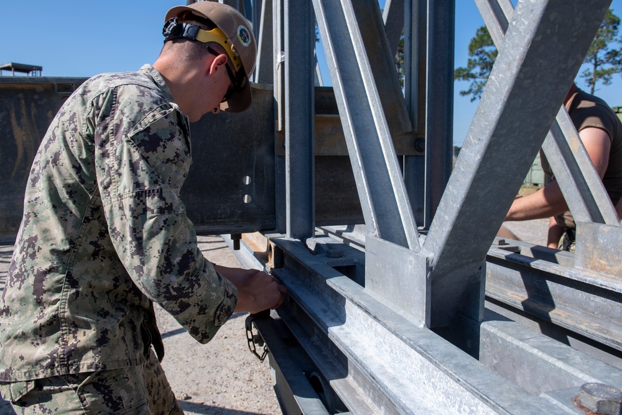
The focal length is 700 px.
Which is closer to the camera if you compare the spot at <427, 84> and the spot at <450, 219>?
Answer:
the spot at <450, 219>
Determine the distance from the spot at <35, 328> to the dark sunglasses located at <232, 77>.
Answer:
0.69 m
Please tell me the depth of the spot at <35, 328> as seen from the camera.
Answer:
1.42 m
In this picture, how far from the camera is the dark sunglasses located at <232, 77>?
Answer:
1.62 m
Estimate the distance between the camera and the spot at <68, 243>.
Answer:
1.41 m
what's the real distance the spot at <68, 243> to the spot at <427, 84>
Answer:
1.26 m
